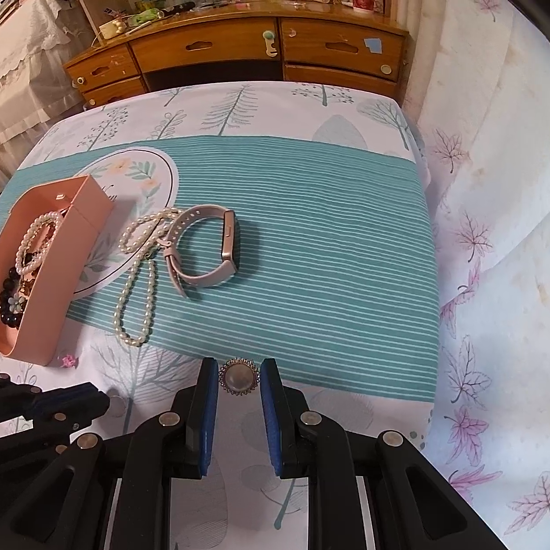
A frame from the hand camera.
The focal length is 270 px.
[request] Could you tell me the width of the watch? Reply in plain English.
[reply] To grasp the watch, the gripper must open about 59 mm.
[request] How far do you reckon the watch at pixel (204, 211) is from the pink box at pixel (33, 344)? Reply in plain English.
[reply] As the crow flies, the watch at pixel (204, 211) to the pink box at pixel (33, 344) is 187 mm.
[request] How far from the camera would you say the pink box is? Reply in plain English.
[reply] The camera is separated from the pink box by 181 mm.
